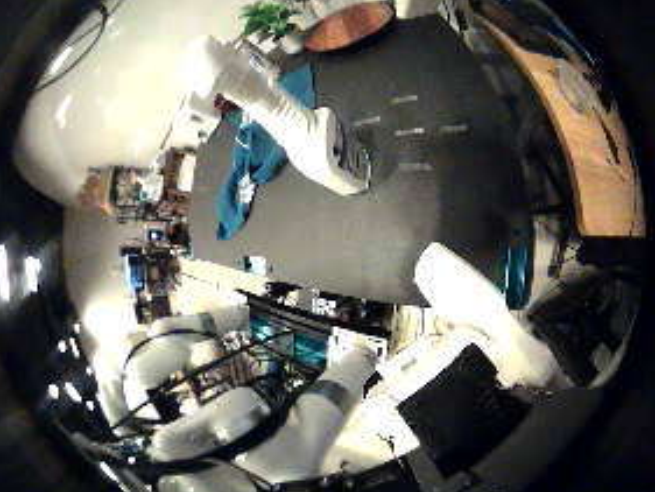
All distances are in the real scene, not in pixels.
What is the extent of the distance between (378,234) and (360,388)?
27.3 centimetres

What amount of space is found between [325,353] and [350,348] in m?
0.080

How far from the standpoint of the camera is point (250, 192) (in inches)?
17.13

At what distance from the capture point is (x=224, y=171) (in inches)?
21.09

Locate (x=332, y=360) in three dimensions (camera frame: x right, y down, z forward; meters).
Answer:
(0.013, 0.280, 0.389)

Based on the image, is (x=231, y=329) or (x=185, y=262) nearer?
(x=231, y=329)

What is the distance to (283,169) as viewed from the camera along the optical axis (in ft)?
1.267

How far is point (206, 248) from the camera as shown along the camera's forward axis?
1.970ft

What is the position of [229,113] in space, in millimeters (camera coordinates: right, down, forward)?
(-422, -570, 568)

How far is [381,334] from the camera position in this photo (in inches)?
13.76

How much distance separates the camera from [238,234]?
47.4cm

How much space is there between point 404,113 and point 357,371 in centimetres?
47.6

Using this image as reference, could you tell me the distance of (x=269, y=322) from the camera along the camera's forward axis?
0.501 metres

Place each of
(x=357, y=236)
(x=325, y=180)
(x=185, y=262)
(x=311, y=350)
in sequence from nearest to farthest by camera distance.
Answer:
(x=325, y=180) → (x=357, y=236) → (x=311, y=350) → (x=185, y=262)

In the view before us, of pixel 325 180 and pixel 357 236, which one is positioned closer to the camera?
pixel 325 180

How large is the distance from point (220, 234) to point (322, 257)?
376 mm

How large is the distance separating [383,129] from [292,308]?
1.600ft

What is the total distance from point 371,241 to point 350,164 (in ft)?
0.416

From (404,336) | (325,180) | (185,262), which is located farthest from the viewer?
(185,262)

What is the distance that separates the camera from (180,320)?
0.376 metres

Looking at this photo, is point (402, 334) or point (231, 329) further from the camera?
point (402, 334)

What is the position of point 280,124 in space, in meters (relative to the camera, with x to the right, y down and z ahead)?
(-0.042, -0.110, 0.136)

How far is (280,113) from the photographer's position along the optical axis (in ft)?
0.414
